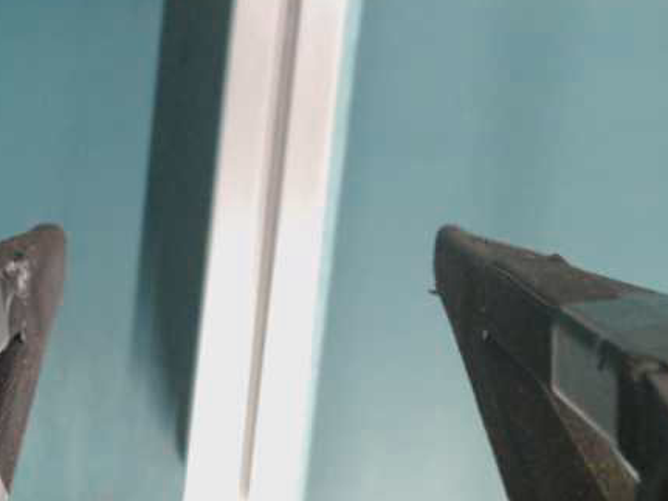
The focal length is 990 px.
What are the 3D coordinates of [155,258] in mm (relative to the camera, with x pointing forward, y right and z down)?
(332, -60, 3)

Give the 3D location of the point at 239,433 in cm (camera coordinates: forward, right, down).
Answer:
(29.7, -2.8, 5.5)

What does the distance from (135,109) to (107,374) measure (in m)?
0.090

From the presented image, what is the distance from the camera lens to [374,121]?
1.109ft

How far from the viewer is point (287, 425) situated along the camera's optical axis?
29.6 centimetres

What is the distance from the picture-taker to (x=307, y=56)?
29.1 centimetres

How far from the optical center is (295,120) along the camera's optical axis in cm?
29.1

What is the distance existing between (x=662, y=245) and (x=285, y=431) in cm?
15.1

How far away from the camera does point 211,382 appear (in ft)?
0.968

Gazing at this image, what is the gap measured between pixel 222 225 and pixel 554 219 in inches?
4.81

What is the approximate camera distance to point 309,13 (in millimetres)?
290

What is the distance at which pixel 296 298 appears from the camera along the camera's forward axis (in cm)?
29.4

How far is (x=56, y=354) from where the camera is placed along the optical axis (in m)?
0.329

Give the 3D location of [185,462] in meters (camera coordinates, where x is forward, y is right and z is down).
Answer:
(0.334, -0.050, 0.072)

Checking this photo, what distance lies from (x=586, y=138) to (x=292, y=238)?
119mm

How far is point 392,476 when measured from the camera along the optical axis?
0.344 m

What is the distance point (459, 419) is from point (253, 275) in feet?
0.322

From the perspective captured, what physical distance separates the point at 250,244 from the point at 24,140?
9.2 centimetres
